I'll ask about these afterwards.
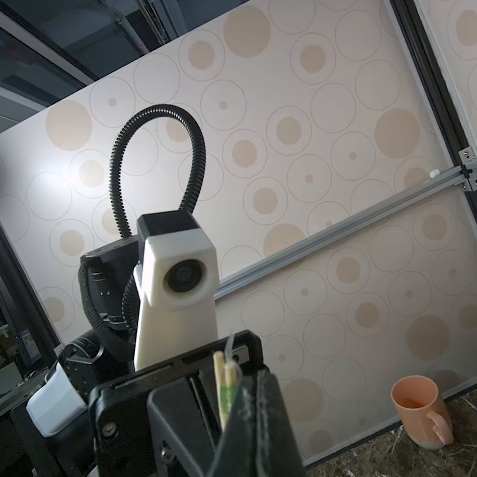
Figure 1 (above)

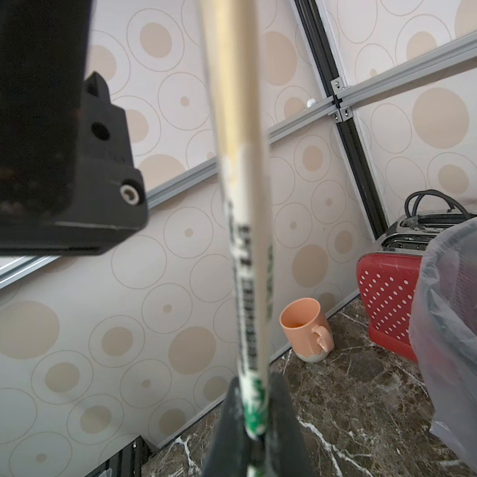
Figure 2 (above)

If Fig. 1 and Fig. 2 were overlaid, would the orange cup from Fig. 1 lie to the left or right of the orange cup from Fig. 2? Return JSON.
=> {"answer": "right"}
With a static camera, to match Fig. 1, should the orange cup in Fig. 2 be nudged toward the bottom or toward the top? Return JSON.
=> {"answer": "toward the bottom"}
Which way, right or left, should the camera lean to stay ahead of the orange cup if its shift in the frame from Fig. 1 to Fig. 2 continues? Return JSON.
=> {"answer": "left"}
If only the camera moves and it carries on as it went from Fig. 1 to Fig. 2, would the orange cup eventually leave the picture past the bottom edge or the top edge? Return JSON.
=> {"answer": "the top edge"}
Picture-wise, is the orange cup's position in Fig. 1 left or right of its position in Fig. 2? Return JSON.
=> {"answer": "right"}
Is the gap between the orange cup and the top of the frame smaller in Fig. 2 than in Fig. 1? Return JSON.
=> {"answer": "yes"}
